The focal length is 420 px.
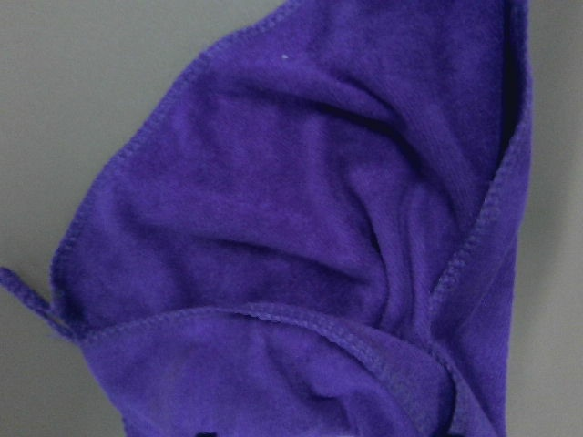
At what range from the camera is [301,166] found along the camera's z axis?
0.174 m

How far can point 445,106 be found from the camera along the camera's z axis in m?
0.165

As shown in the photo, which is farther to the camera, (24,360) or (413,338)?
(24,360)

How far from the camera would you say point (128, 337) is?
0.183 m

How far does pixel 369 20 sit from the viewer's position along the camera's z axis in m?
0.164

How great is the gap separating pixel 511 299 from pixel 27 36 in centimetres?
22.8

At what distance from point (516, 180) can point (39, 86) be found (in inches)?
7.70

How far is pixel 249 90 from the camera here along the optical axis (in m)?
0.171

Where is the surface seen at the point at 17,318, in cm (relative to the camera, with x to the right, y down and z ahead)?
(-12.5, 4.6, 19.0)

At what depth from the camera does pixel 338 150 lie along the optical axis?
0.566 feet

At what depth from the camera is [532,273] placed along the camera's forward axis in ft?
0.595

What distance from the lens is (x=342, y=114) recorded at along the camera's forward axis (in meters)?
0.171

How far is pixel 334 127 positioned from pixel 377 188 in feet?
0.100

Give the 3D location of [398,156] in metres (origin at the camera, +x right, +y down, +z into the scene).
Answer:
(0.043, -0.025, 0.172)

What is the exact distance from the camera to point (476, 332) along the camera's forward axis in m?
0.177

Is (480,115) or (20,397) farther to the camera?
(20,397)

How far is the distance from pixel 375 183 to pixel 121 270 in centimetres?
11.4

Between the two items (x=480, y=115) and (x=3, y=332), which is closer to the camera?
(x=480, y=115)

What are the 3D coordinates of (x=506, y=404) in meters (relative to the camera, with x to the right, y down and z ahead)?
(0.097, 0.085, 0.191)

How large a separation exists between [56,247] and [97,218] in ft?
0.083

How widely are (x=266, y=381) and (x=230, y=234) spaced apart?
6.1 centimetres
